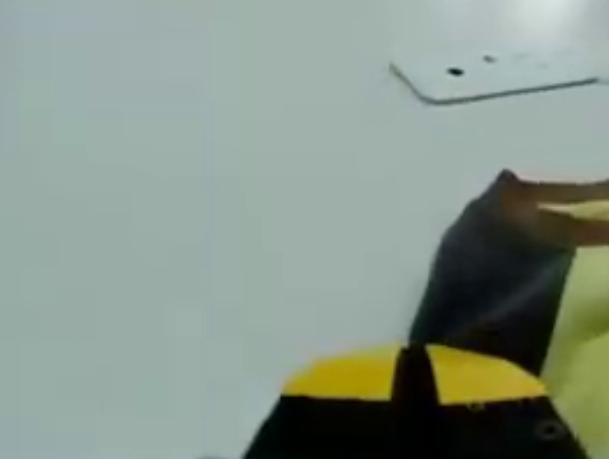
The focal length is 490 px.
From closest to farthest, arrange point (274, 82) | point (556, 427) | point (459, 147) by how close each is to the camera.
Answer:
point (556, 427) → point (459, 147) → point (274, 82)

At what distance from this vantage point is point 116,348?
0.471 feet

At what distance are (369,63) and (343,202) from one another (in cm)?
12.8

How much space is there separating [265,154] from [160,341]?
10.1 centimetres

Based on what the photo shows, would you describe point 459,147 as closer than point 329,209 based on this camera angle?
No

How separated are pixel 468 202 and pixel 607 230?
5.3 cm

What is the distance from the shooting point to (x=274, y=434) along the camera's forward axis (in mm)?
85

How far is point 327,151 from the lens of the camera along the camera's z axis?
21.5cm

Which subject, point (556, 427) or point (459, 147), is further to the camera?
point (459, 147)

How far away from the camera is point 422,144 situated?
0.709ft

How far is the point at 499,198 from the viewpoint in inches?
6.69

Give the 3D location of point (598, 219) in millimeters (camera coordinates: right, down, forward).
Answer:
(108, -1, 159)

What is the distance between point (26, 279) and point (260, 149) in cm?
11.6

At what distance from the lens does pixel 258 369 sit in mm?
138

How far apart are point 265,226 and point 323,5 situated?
25.1 cm

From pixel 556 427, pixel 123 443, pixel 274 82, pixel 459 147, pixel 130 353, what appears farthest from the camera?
pixel 274 82

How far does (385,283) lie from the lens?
159 mm

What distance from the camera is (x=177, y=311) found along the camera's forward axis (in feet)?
0.506

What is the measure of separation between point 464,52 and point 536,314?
220 millimetres

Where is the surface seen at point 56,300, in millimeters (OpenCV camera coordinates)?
(-88, 27, 156)

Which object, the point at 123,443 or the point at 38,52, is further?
the point at 38,52

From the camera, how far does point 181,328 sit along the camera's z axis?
149 millimetres

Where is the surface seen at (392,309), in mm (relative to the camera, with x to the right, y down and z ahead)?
(27, 25, 152)
